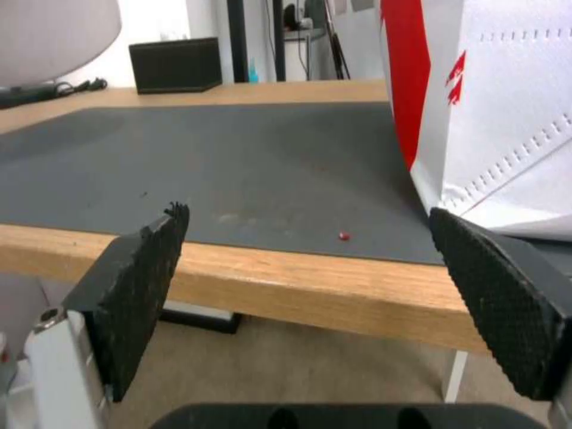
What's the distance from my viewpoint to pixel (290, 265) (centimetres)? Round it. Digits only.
23

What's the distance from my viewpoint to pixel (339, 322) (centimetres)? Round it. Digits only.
22

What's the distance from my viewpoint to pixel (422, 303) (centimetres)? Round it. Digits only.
20

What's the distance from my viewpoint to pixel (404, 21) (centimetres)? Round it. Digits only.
23

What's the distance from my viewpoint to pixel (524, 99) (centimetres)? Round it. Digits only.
19

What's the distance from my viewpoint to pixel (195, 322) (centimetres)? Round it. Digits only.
128

